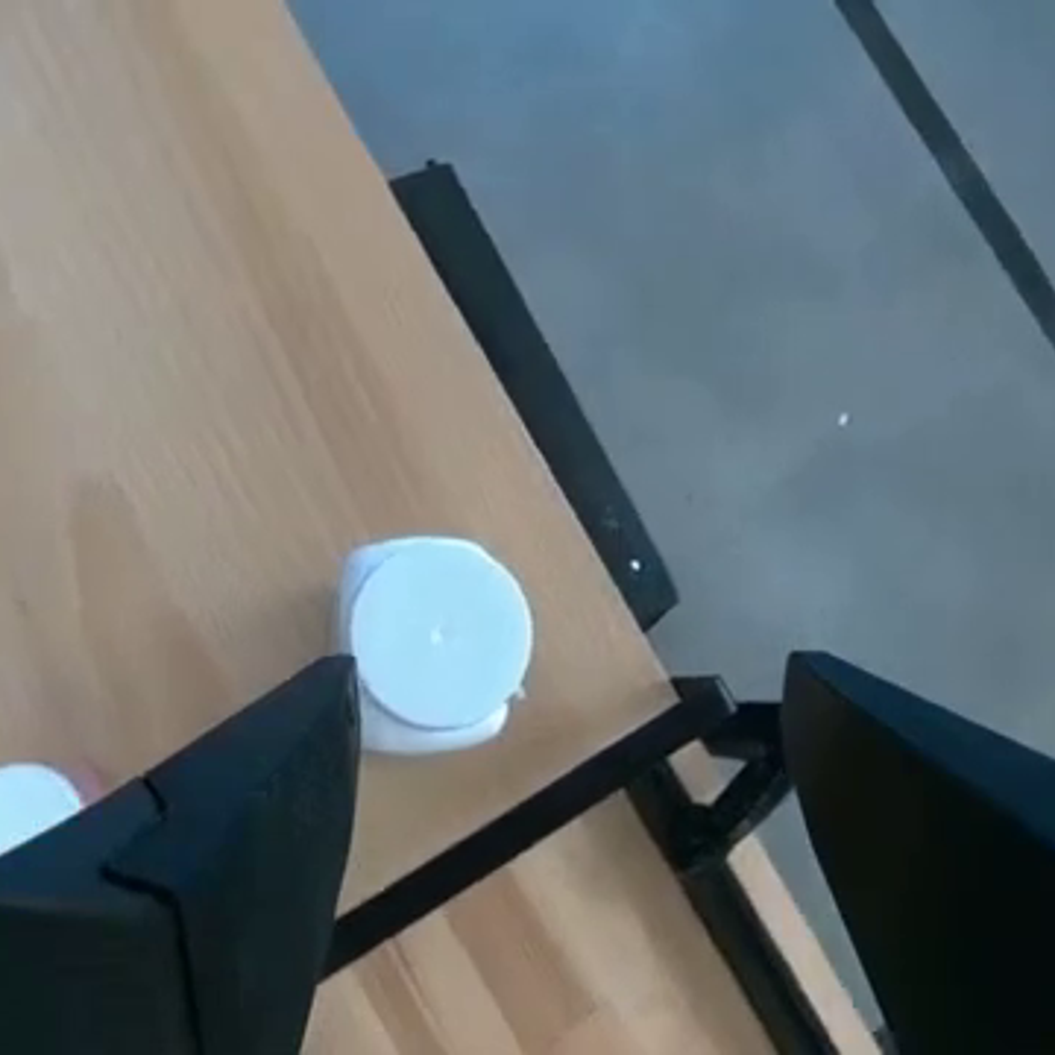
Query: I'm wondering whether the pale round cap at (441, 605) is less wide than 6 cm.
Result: yes
